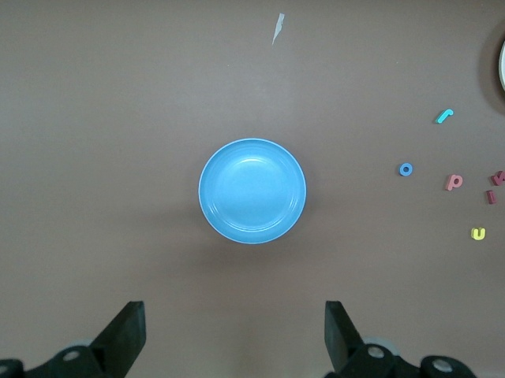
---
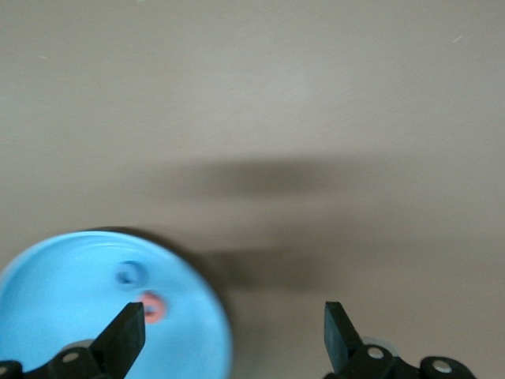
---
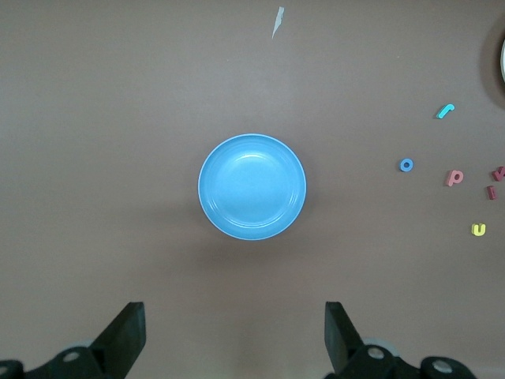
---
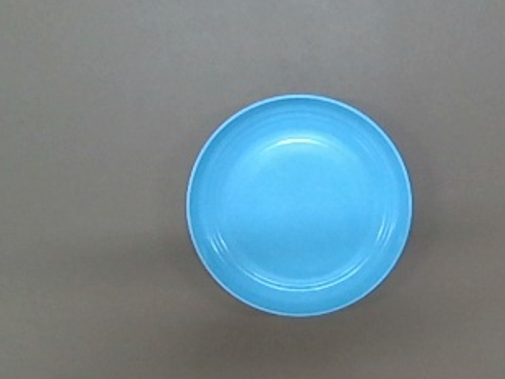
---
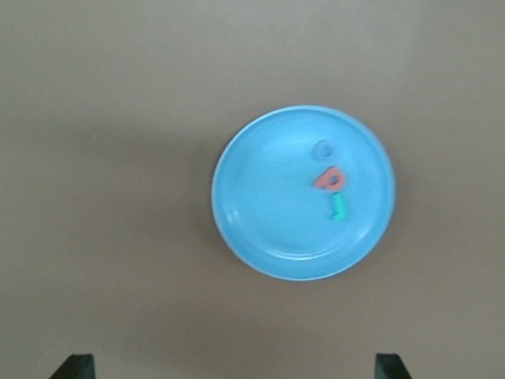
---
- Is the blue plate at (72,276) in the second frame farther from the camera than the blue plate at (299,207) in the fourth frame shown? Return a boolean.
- false
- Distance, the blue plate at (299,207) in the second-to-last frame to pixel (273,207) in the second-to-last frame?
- about 1 inch
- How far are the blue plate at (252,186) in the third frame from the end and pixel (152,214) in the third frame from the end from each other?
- about 8 inches
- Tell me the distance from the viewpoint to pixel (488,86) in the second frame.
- about 9 inches
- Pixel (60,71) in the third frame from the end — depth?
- about 21 inches
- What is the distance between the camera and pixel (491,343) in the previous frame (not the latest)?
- about 23 inches
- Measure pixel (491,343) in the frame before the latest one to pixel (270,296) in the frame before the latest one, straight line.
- about 9 inches
